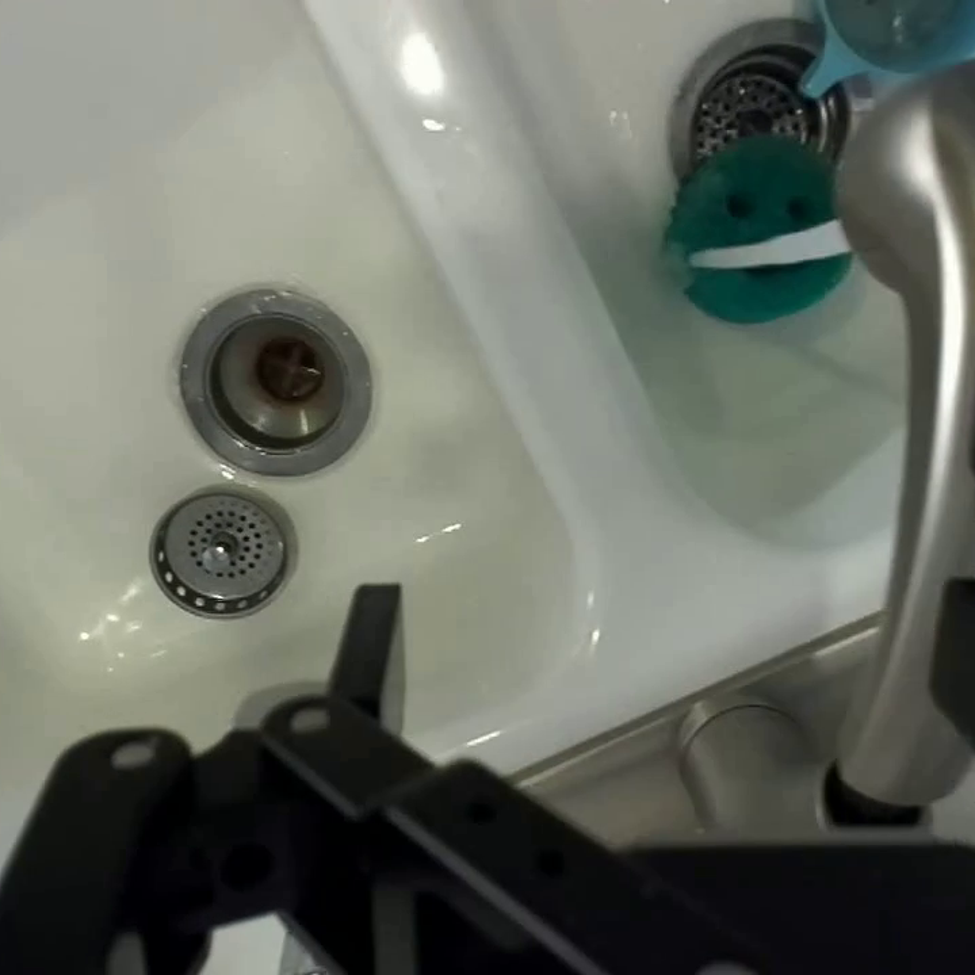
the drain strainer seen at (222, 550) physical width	8.2 cm.
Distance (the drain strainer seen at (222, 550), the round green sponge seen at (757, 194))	36.9 cm.
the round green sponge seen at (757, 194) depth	53.3 cm.
